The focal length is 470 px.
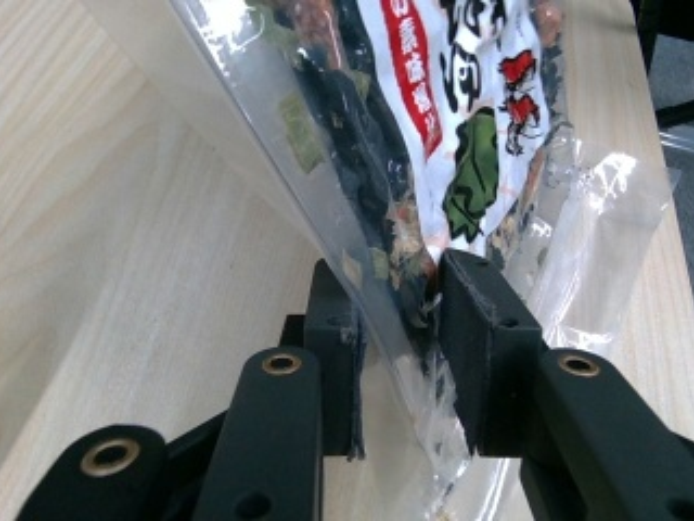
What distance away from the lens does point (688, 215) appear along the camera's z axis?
109.3 cm

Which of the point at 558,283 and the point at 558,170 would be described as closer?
the point at 558,283

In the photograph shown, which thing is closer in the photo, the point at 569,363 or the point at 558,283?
the point at 569,363

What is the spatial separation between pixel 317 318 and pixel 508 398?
34 mm

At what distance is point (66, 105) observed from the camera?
8.01 inches

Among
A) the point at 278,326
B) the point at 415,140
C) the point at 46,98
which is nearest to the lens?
the point at 415,140

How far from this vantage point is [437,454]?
0.436 feet

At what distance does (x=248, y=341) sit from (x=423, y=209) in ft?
0.29

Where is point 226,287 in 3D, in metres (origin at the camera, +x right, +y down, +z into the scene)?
(-0.043, 0.010, 0.170)

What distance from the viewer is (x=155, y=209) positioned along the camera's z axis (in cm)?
18.3

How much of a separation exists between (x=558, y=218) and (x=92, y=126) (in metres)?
0.20

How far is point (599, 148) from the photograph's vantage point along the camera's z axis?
225 millimetres

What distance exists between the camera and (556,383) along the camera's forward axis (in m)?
0.07

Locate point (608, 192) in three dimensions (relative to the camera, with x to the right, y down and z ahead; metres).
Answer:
(0.119, -0.031, 0.210)

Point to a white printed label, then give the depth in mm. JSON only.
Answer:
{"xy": [463, 87], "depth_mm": 100}

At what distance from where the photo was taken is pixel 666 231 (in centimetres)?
20.5

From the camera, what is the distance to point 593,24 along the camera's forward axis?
27.8 centimetres

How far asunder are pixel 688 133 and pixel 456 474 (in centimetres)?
144.4
